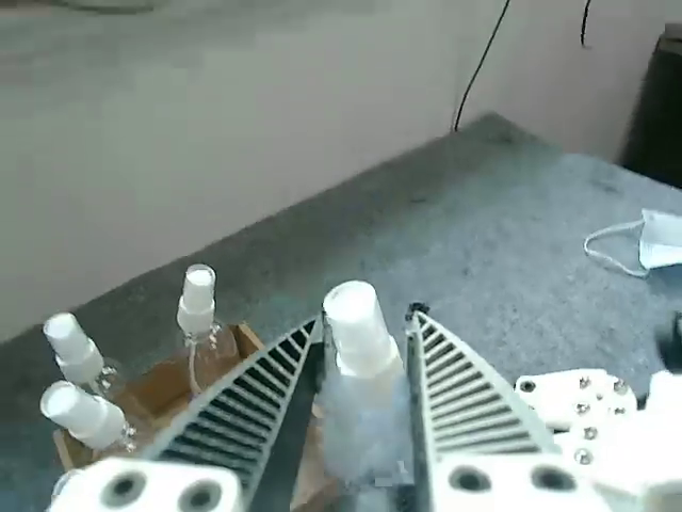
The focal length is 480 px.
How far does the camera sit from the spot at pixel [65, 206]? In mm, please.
438
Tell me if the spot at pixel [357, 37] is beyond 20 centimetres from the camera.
yes
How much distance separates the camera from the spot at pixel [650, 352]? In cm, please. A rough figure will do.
41
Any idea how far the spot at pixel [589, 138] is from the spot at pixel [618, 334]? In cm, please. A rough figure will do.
71
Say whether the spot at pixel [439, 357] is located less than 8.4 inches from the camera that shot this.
yes
